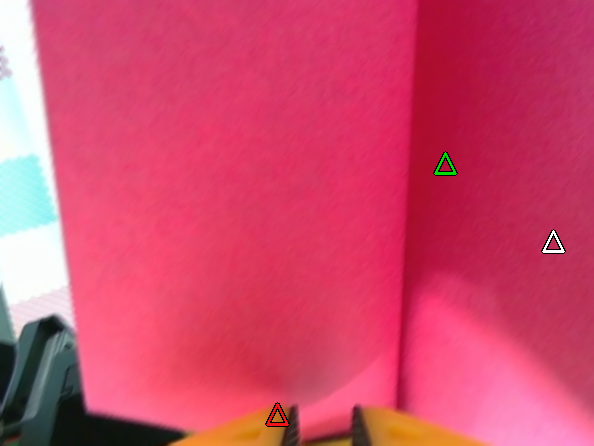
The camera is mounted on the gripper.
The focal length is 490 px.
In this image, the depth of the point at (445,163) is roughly 0.097 m.
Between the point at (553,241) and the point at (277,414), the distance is 0.057 m.
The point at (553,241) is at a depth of 0.084 m.
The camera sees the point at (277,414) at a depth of 0.083 m.
